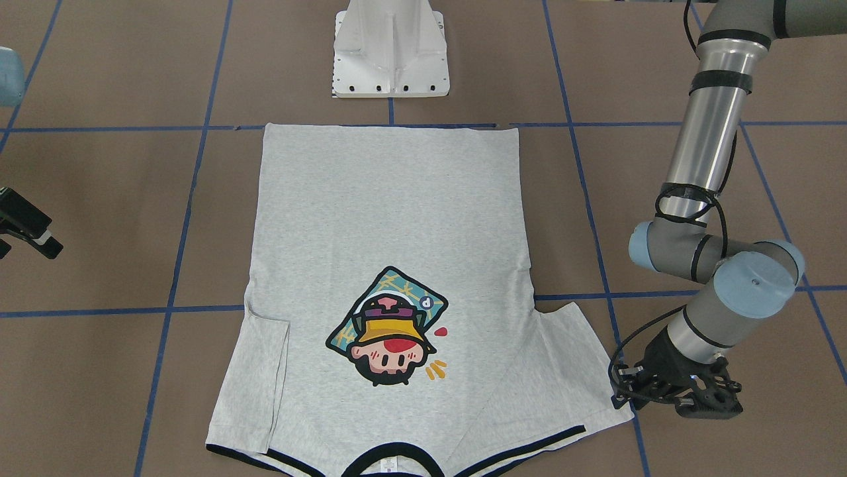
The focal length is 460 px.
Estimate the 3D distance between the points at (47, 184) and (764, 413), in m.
1.394
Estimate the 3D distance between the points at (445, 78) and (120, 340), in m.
0.830
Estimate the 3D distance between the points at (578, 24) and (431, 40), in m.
0.404
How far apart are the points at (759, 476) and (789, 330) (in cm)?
27.3
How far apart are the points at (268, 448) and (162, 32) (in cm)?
97.7
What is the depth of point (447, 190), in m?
0.939
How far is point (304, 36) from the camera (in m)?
1.103
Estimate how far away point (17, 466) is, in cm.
69.9
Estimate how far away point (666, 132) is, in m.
1.020
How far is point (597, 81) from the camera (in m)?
1.080
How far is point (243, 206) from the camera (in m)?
0.900
